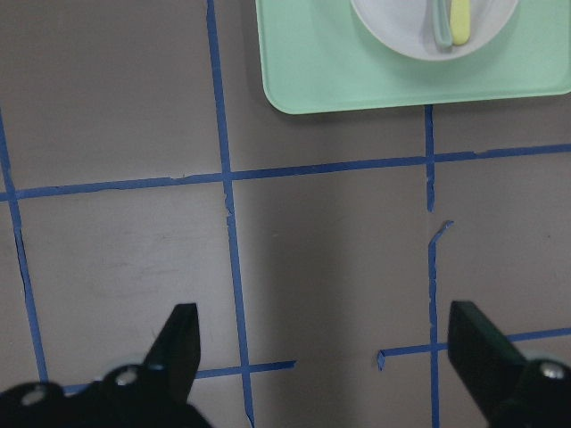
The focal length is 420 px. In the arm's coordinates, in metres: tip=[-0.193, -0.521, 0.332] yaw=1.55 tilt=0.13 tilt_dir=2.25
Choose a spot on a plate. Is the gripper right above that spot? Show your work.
Plate: at (401, 22)
Where the gripper would land: (281, 211)
Offset right in the picture ~ 0.135 m
Offset up in the picture ~ 0.209 m
Picture right, in the arm's axes = (cos(yaw), sin(yaw)) = (cos(1.55), sin(1.55)) = (0.021, 1.000)
Picture up, in the arm's axes = (-sin(yaw), cos(yaw)) = (-1.000, 0.021)
Move = offset right * picture right + offset up * picture up = 0.135 * (0.021, 1.000) + 0.209 * (-1.000, 0.021) = (-0.206, 0.139) m
Goal = tip + move = (-0.193, -0.521) + (-0.206, 0.139) = (-0.399, -0.382) m
Length of the move = sqrt((-0.206)**2 + 0.139**2) = 0.249 m
Lined up (within 0.02 m)? 0.249 >= 0.02, so no
